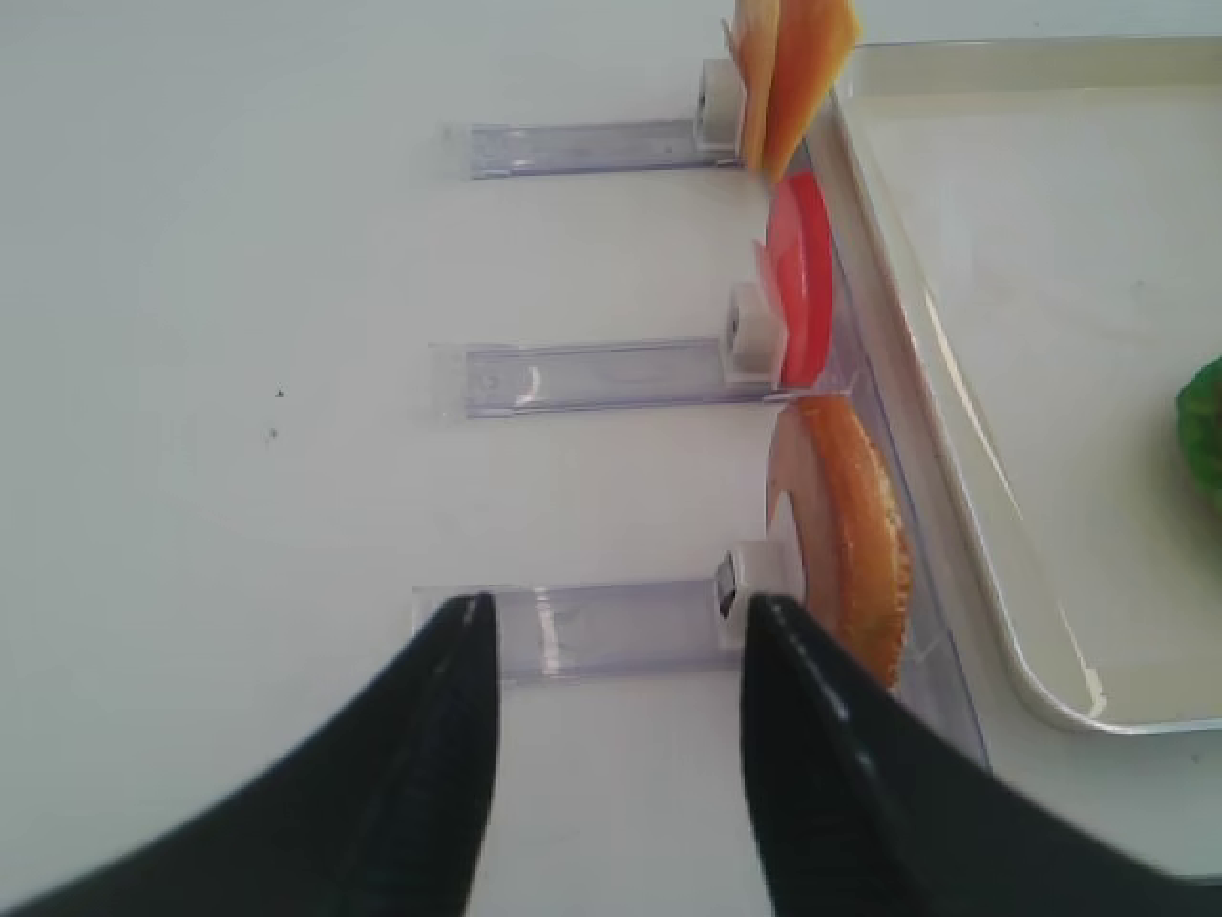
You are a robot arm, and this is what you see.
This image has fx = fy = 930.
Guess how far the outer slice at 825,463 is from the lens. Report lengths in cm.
26.1 cm, roughly.

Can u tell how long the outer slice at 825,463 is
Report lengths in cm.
Probably 8.4 cm.

